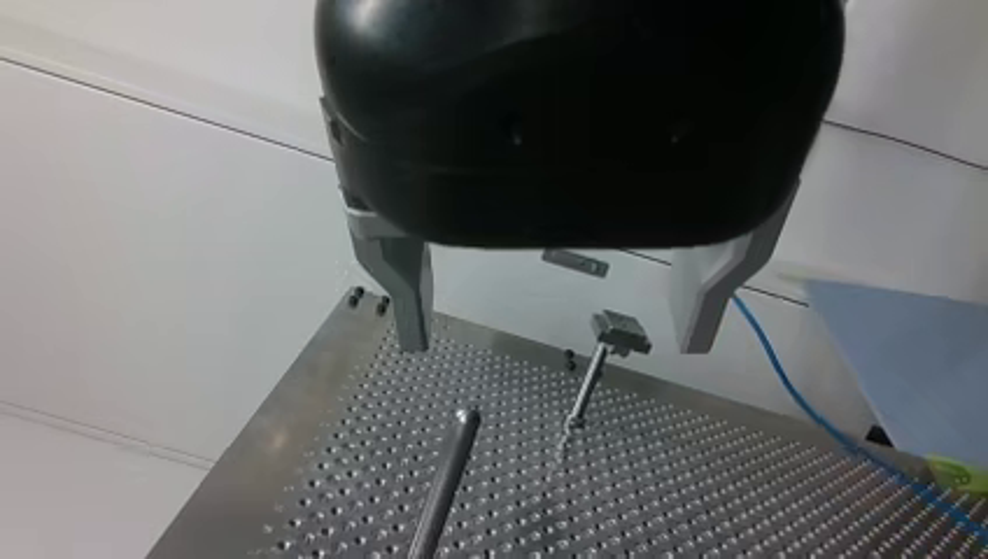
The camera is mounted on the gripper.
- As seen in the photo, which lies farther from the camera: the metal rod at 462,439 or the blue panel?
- the blue panel
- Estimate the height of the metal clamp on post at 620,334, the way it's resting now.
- 11.4 centimeters
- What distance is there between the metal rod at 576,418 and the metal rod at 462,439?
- 37.0 centimeters
